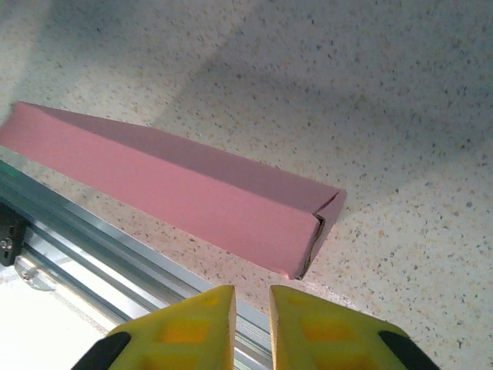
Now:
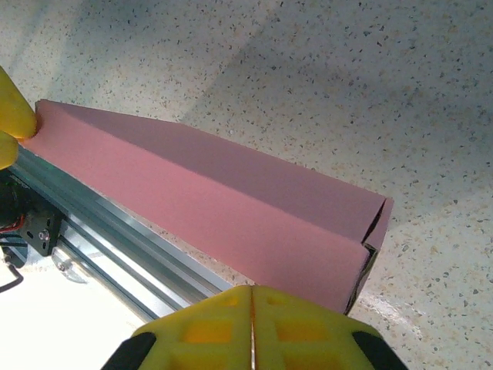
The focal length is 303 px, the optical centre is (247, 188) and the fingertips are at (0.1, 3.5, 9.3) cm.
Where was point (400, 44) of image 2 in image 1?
[346, 57]
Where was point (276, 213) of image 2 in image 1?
[244, 192]
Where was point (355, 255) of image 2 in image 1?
[307, 224]
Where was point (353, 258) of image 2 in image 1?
[305, 227]
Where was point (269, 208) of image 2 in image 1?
[237, 187]
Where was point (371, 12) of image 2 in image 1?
[322, 29]
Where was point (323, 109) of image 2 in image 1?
[283, 113]
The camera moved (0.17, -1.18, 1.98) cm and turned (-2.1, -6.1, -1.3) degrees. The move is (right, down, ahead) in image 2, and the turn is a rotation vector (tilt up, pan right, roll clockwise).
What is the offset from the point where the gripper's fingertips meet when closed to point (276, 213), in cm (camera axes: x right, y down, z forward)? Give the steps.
In image 1: (244, 192)
Lens distortion: small
With the camera's turn undone = (244, 192) rotated by (2.1, 6.1, 1.3) degrees = (276, 181)
Disparity in y = 181 - 213 = -32 px
Pixels from centre = 181 - 188 = -7 px
Depth = (focal length * move down - pixels from centre * move ahead) / disparity = (303 * (-1.18) - (-7) * 1.98) / (-32) = (-357.54 - (-13.86)) / (-32) = -343.68 / (-32) = 10.7 cm
Right of the camera = (x - centre x) * depth / focal length = (276 - 247) * 10.7 / 303 = 1.0 cm
Down from the camera = (y - centre y) * depth / focal length = (213 - 188) * 10.7 / 303 = 0.9 cm
Offset = (right, down, depth) - fingertips = (1.0, 0.9, 10.7) - (0.1, 3.5, 9.3) = (0.9, -2.6, 1.4) cm
Is that point where the fingertips would close? no
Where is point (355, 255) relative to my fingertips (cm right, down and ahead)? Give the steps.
In image 1: (307, 224)
Lens distortion: small
With the camera's turn undone = (307, 224) rotated by (2.1, 6.1, 1.3) degrees = (340, 215)
Disparity in y = 215 - 255 = -40 px
Pixels from centre = 215 - 188 = 27 px
Depth = (focal length * move down - pixels from centre * move ahead) / disparity = (303 * (-1.18) - 27 * 1.98) / (-40) = (-357.54 - 53.46) / (-40) = -411 / (-40) = 10.3 cm
Right of the camera = (x - centre x) * depth / focal length = (355 - 247) * 10.3 / 303 = 3.7 cm
Down from the camera = (y - centre y) * depth / focal length = (255 - 188) * 10.3 / 303 = 2.3 cm
Offset = (right, down, depth) - fingertips = (3.7, 2.3, 10.3) - (0.1, 3.5, 9.3) = (3.6, -1.2, 1.0) cm
Is that point where the fingertips would close? maybe
